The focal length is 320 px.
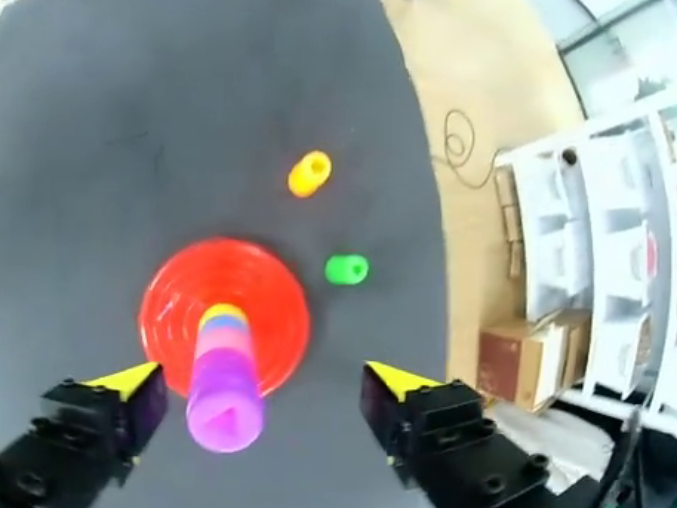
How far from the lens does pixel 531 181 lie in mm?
1294

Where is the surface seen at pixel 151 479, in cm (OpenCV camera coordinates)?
(-21.1, 28.3, 25.9)

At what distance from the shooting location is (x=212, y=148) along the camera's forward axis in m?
0.299

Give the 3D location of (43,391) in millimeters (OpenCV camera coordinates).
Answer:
(-337, 169, 218)

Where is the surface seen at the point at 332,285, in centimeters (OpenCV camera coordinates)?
(-0.6, 3.4, 34.1)

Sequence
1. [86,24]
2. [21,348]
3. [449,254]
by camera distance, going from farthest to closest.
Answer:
[449,254] > [86,24] > [21,348]

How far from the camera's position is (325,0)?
34.6 cm

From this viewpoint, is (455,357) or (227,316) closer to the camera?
(227,316)

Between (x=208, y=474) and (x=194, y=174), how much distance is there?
0.353 m

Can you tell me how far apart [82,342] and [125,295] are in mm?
81

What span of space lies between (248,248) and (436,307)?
0.795 ft

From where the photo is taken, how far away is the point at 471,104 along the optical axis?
1.365 meters

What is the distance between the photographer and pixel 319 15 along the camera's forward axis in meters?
0.343

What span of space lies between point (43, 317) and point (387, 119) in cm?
47.7

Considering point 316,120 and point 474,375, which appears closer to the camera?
point 316,120

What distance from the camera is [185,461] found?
27.6cm

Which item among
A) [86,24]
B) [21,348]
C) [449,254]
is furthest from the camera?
[449,254]

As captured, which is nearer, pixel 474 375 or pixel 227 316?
pixel 227 316

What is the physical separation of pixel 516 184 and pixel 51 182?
1661 mm

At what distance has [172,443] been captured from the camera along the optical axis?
0.272 meters

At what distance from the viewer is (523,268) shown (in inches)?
56.18

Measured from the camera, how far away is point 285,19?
12.90 inches

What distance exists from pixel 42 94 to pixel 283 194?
1.153 ft
